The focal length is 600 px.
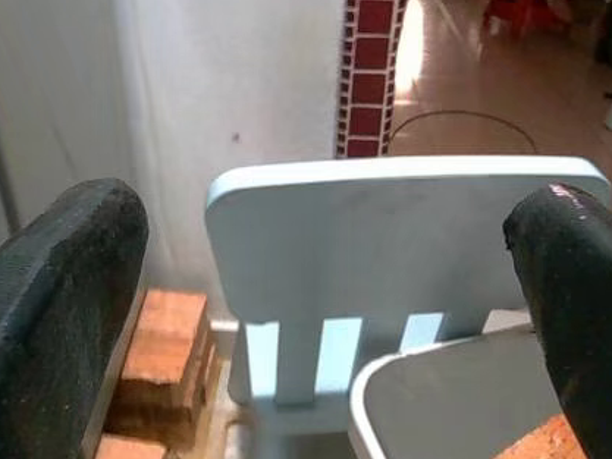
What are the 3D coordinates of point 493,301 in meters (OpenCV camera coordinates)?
(0.195, 0.075, 0.642)

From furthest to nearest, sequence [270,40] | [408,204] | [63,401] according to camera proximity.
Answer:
[270,40]
[408,204]
[63,401]

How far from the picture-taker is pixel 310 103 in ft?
2.801

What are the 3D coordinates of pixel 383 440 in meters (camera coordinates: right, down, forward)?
(0.072, 0.198, 0.580)

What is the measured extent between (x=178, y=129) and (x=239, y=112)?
3.97 inches

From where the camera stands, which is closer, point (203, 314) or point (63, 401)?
point (63, 401)

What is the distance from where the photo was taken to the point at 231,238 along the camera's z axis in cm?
51.9

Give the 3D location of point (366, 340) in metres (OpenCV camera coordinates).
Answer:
(0.064, 0.122, 0.668)

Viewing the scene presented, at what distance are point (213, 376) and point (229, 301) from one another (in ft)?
1.723

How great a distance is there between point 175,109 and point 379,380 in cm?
49.4

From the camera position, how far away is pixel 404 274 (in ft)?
1.919

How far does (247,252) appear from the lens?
534 millimetres

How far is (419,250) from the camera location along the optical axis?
1.834ft

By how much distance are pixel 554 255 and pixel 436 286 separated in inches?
20.74

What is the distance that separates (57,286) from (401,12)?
760 millimetres

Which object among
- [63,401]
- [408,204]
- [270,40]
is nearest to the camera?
[63,401]

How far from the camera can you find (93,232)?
0.079 meters

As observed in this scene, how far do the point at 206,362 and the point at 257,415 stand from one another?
289 millimetres

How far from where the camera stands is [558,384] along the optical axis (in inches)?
3.58

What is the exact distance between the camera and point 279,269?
1.820ft

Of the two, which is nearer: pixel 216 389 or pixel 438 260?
pixel 438 260

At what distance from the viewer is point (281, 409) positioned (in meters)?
0.740

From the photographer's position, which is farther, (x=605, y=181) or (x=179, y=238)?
(x=179, y=238)
